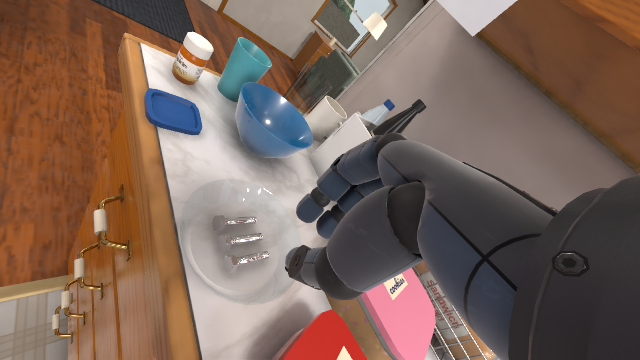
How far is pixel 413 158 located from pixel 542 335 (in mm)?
58

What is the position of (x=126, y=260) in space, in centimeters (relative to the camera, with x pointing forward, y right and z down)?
(34.9, -29.3, 12.2)

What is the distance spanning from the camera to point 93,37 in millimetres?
1471

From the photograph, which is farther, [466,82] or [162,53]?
[466,82]

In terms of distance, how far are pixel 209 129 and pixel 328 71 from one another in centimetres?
334.6

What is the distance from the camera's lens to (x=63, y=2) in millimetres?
1469

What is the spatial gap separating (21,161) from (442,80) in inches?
60.45

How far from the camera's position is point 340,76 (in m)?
3.208

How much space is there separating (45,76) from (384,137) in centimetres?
178.4

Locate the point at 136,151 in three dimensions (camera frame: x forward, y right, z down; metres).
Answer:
(0.285, -0.227, -0.035)

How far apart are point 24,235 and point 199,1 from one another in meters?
3.351

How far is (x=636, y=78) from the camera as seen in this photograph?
30.1 centimetres

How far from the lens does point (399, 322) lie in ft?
0.989

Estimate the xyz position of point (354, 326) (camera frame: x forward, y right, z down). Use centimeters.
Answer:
(30.6, 4.6, 19.5)

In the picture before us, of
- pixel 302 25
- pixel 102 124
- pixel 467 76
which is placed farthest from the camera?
pixel 302 25

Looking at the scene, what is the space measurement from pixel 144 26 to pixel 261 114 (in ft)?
7.416

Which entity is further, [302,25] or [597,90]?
[302,25]

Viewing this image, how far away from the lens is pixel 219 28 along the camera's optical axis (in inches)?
114.31

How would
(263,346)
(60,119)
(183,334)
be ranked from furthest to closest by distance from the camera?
(60,119)
(263,346)
(183,334)

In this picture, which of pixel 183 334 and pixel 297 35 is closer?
pixel 183 334

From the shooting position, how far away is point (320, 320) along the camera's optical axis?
243 millimetres

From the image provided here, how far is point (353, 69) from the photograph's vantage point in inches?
127.11

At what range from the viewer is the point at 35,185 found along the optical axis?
2.880ft
